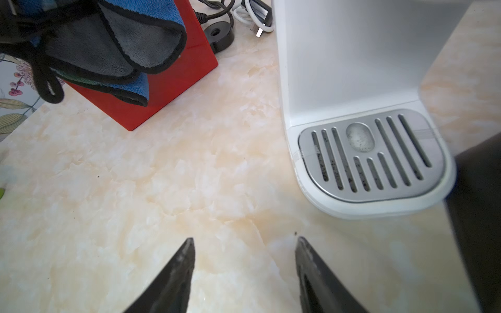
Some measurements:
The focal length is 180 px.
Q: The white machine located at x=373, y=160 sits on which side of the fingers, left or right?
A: right
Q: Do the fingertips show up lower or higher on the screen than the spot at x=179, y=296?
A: higher
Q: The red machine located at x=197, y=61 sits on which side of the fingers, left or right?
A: left
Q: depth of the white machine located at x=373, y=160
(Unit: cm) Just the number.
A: 14.3
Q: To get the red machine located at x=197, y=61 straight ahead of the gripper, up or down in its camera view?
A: up
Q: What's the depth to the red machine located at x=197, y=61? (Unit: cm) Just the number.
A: 26.7
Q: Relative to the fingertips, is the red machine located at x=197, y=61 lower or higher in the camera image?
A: higher
